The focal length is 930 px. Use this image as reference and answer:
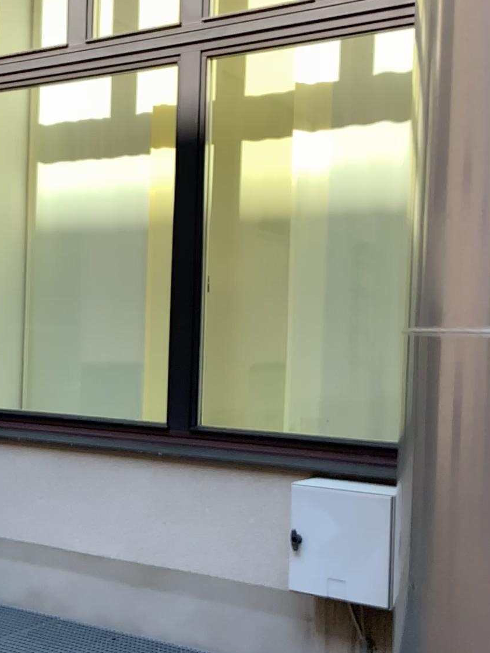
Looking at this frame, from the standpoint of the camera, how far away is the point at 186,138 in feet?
15.3

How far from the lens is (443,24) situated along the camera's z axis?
103 inches

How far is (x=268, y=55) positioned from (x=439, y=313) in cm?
225

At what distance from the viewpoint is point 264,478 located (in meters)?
3.79

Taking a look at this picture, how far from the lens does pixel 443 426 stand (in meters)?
2.58

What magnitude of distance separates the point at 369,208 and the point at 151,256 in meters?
1.19

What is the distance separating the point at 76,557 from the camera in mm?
4244

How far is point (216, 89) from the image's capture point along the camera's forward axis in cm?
461

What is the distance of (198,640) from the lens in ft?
12.8

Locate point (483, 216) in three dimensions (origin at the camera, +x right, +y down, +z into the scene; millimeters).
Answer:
(634, -292, 2538)

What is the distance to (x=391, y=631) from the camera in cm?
345

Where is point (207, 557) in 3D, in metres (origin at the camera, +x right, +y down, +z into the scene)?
(-0.16, 0.97, 3.91)

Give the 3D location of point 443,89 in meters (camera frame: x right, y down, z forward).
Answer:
(0.54, -0.65, 2.62)

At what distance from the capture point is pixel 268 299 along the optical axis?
442 centimetres
